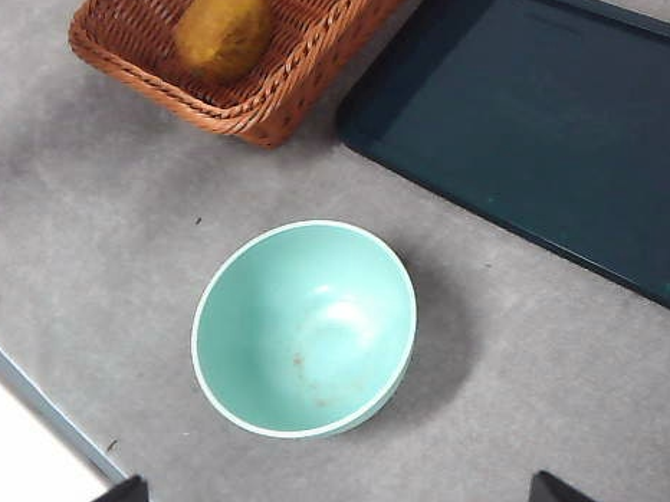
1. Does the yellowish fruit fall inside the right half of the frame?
no
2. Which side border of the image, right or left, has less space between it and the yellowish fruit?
left
